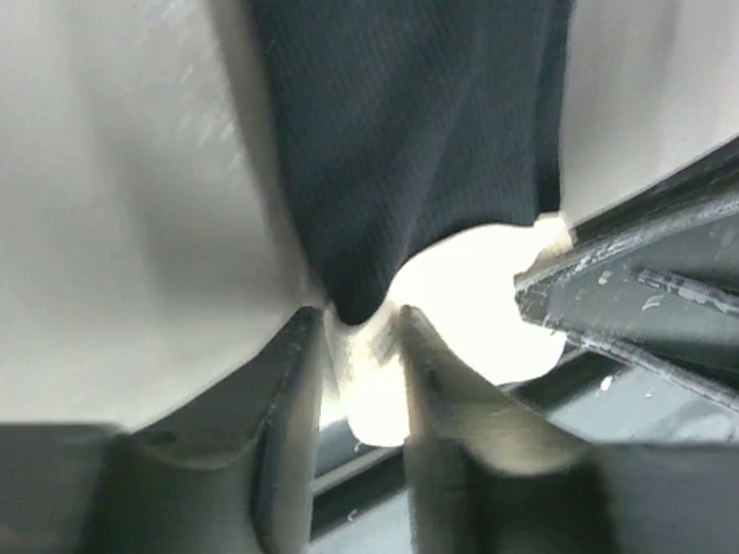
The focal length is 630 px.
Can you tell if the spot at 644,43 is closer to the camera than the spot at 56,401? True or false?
false
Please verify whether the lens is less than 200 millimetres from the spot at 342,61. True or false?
true
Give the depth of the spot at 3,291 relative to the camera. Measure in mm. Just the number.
118
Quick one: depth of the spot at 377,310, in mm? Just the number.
146
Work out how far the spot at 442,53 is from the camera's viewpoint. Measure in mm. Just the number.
127
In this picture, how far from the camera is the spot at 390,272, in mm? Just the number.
141
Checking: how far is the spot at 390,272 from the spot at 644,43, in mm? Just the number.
108
